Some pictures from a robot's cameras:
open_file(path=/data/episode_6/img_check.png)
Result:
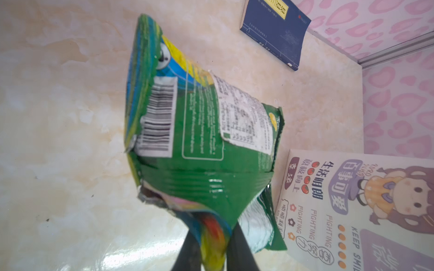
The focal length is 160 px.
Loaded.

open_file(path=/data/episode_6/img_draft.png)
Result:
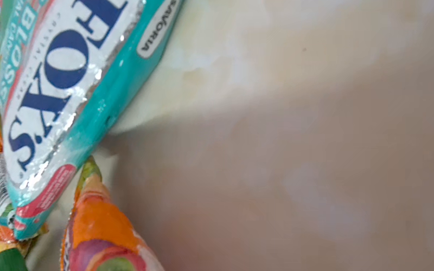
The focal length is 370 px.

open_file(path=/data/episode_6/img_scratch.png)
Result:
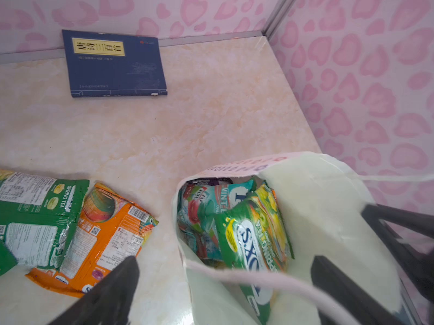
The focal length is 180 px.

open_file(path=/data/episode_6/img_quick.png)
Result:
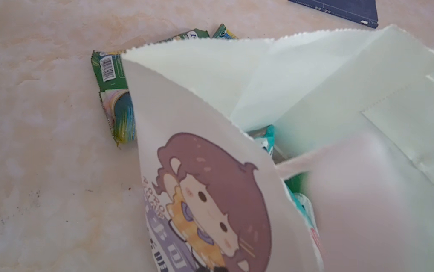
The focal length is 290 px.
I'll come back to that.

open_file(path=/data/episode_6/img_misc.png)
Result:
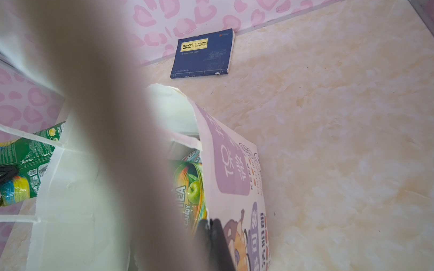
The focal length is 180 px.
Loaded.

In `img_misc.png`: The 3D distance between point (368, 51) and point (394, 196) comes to 27 cm.
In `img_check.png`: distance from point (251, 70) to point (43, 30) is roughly 33 cm
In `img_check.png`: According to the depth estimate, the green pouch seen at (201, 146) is 7 cm from the camera.
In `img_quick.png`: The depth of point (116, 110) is 34 cm.
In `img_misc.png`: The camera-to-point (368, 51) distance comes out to 38 cm.
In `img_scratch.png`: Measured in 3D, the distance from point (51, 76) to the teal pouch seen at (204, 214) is 40 cm.
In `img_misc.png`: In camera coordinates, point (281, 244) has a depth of 31 cm.
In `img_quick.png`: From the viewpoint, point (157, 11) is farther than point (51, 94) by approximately 9 cm.
